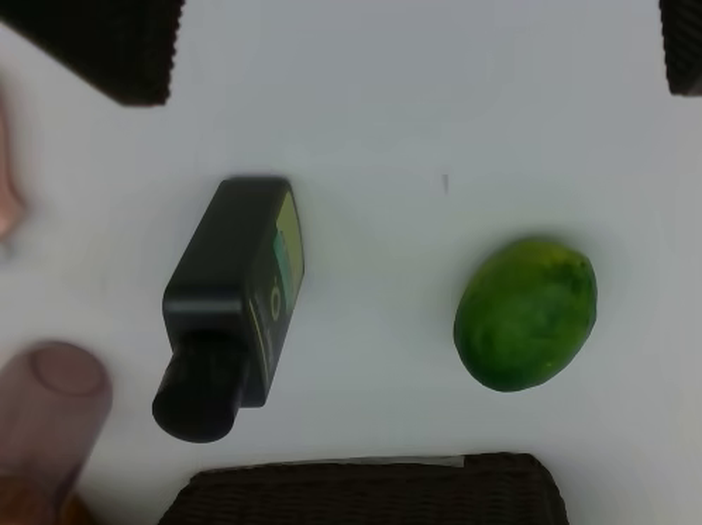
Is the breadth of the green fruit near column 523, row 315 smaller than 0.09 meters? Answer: Yes
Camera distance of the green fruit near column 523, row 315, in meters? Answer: 0.392 meters
